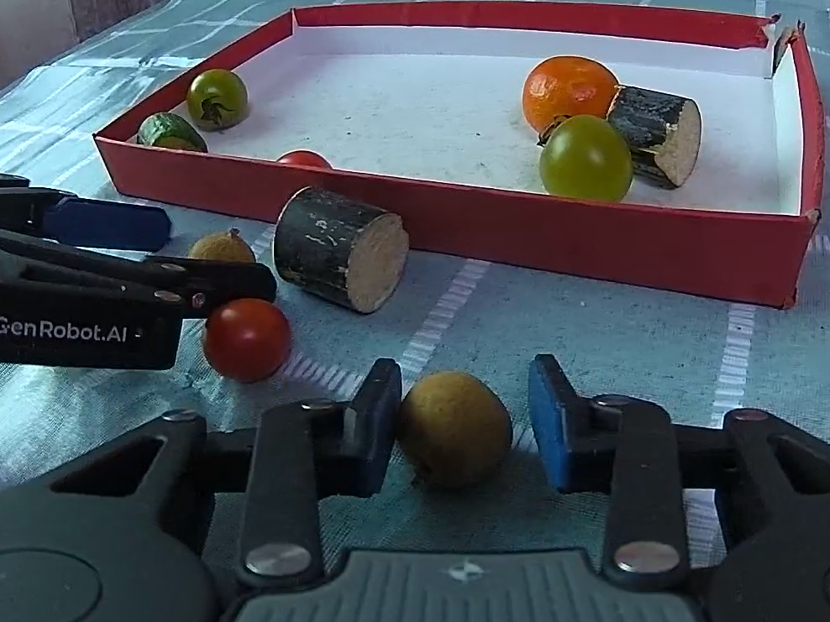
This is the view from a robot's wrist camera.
[request] For someone behind the camera facing the same way, is the orange located at (565, 87) on their right-hand side?
[reply] Yes.
[request] Compared with panning left, does panning the camera right carry less or more chance of the orange located at (565, 87) blocking the middle of the view?
[reply] More.
[request] With a dark bar growing down from the image's top, would the yellow-brown round fruit located at (454, 428) stay uncovered longer than the orange located at (565, 87)?
[reply] Yes.
